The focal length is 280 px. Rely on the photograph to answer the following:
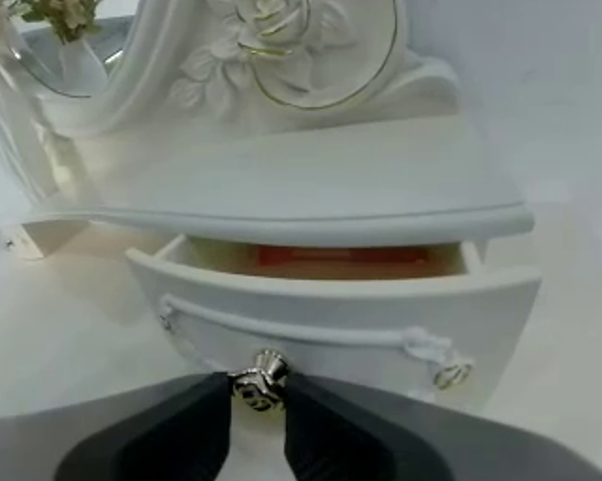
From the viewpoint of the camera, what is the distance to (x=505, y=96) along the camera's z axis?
18.5 cm

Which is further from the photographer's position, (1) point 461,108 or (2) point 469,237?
(1) point 461,108

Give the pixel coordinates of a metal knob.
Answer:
[258, 384]

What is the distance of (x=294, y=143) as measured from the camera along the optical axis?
21.5cm

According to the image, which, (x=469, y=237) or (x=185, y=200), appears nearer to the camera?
(x=469, y=237)

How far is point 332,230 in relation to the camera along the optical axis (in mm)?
114

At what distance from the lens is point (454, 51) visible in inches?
6.98

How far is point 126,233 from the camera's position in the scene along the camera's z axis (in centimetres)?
36.0

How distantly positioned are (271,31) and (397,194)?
0.14m

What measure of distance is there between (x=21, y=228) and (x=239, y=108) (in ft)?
1.35

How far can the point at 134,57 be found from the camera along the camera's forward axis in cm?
20.9

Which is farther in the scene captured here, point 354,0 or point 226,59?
point 226,59

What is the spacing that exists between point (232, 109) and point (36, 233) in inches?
15.43

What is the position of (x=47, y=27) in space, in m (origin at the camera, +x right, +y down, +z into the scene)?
(-0.382, -0.339, 0.269)

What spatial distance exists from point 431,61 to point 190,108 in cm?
21.4

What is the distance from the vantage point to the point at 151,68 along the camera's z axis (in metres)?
0.21

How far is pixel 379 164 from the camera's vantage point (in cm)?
15.4

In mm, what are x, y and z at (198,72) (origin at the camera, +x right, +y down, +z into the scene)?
(-89, -153, 221)
